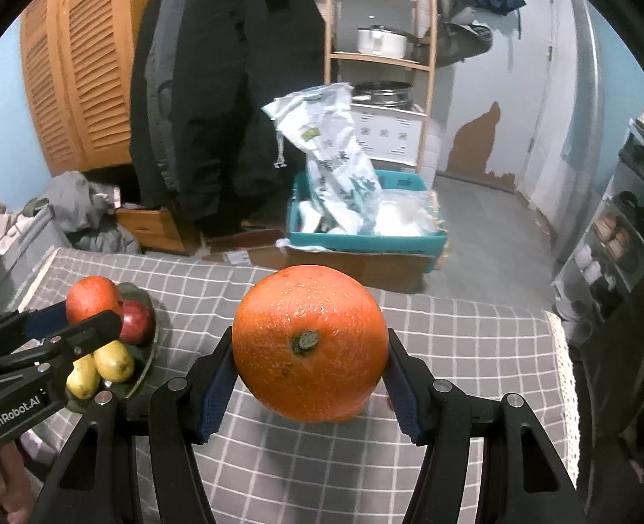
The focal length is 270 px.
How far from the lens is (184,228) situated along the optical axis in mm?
878

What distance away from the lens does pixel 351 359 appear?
0.08 meters

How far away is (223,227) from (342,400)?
2.895 ft

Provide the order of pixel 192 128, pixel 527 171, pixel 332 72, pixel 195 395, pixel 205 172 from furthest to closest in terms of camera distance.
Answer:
pixel 527 171 > pixel 332 72 > pixel 205 172 > pixel 192 128 > pixel 195 395

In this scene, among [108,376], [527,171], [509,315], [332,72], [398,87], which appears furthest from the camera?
[527,171]

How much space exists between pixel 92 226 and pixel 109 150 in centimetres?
28.0

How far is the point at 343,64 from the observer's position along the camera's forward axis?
0.78 metres

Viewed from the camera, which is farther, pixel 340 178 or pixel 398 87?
pixel 398 87

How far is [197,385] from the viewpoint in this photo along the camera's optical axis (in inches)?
2.85

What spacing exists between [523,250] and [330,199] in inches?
44.62

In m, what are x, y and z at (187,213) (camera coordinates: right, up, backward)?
(-0.344, 0.127, -0.612)

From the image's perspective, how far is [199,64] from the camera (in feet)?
1.32

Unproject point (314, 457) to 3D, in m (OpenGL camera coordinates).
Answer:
(-0.006, -0.227, -0.249)

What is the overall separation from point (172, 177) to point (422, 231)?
628 millimetres

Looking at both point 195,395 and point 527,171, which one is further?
point 527,171

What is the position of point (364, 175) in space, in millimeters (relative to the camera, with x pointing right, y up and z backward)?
(109, 220, -644)

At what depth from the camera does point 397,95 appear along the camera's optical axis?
0.69 metres

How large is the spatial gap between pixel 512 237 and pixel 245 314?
1.49 metres

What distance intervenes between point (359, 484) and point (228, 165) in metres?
0.71

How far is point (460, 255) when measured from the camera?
1029 millimetres

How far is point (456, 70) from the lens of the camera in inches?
41.08

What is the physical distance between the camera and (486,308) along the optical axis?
36.9cm

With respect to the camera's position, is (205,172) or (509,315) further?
(205,172)
